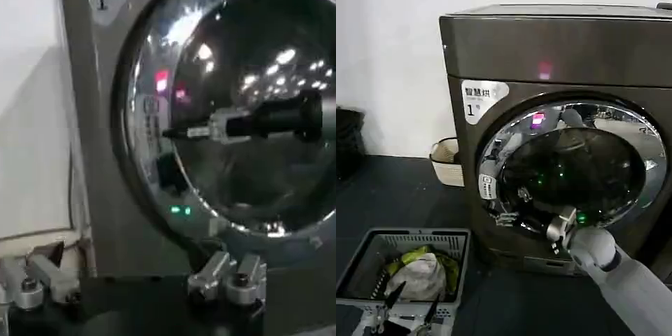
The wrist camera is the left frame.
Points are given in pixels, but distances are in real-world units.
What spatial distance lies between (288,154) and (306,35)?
0.731 ft

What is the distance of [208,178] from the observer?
59.3cm

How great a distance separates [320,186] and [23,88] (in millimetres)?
999

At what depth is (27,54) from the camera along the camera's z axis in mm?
1132

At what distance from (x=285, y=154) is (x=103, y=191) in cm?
34.8

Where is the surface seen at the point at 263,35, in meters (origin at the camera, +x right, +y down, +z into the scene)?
(0.170, -0.241, 0.624)

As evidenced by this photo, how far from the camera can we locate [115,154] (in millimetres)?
548

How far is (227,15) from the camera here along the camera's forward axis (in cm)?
58.4

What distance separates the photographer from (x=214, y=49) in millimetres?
588

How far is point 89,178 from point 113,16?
27.7cm

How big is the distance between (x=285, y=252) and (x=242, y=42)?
1.261 ft

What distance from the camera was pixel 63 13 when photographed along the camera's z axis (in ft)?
1.760

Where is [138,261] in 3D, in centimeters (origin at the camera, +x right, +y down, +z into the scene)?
(-5.4, 16.8, 57.0)

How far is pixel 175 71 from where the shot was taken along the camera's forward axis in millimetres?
535

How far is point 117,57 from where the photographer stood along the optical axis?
541mm

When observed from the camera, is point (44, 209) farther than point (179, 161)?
Yes

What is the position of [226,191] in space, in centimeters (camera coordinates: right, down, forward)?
(10.3, 4.3, 60.6)

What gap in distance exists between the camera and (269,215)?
0.622 metres

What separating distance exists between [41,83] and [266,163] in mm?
891

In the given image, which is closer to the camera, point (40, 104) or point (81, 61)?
point (81, 61)

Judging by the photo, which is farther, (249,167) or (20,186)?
(20,186)
